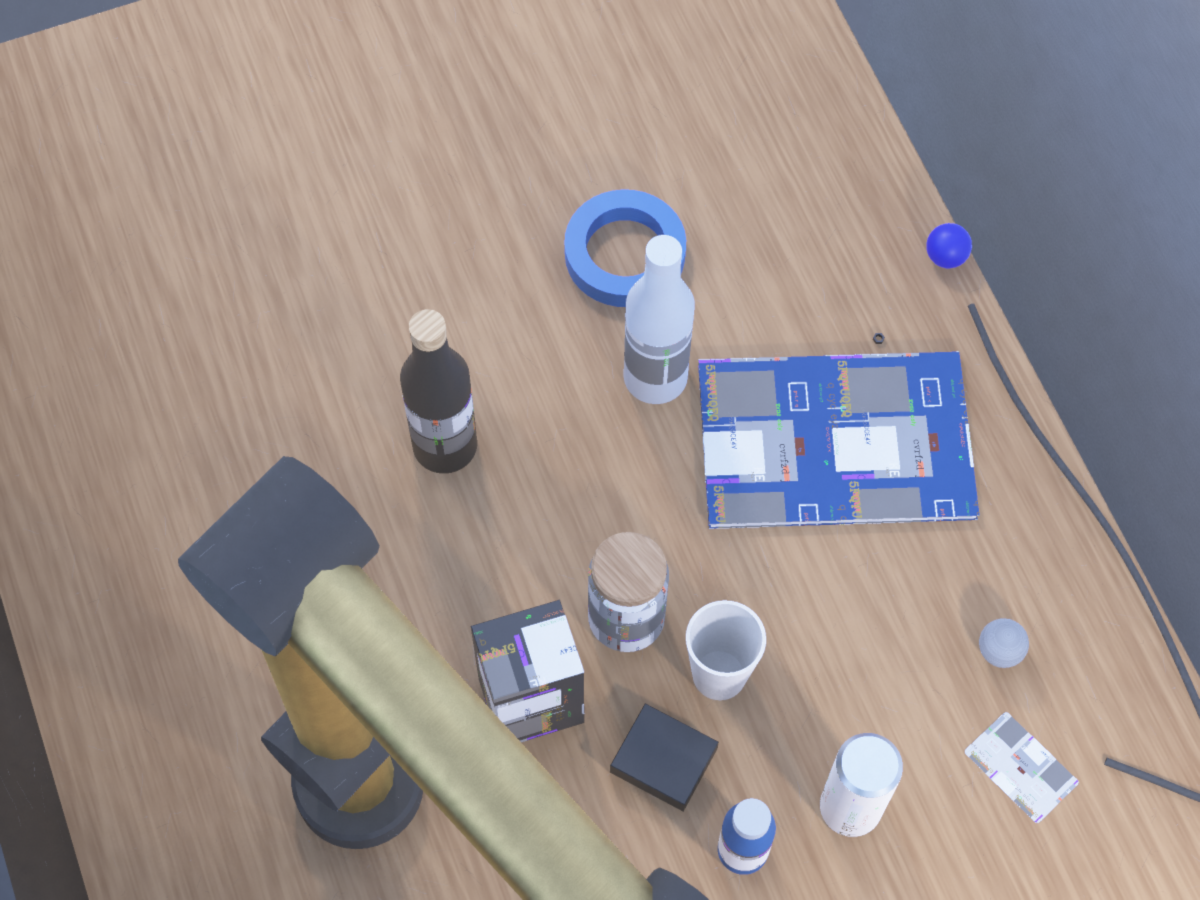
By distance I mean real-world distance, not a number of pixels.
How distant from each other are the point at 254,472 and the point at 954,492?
2.093 ft

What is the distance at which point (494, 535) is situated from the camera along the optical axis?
1859mm

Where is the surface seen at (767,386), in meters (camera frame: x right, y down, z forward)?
(0.155, -0.059, 1.912)

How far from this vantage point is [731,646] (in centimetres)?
179.6

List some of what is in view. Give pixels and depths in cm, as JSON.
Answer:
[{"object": "ball", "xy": [1004, 643], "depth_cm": 177.5}]

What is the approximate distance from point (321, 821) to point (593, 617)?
0.287 metres

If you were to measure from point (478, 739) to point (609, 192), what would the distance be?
86.2 centimetres

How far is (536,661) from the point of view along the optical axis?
65.46 inches

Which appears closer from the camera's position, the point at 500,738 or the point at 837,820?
the point at 500,738

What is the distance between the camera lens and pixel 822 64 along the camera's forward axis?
2.075 metres

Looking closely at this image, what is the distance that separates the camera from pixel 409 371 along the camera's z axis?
68.71 inches

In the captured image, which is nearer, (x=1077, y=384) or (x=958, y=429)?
(x=958, y=429)

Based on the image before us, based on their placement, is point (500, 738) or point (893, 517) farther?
point (893, 517)

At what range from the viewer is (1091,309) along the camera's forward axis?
7.634 ft

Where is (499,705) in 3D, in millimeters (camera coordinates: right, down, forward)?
(-81, 207, 1668)

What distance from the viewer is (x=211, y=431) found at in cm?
190.1

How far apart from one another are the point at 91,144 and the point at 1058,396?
1.185m

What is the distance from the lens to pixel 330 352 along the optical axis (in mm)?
1936
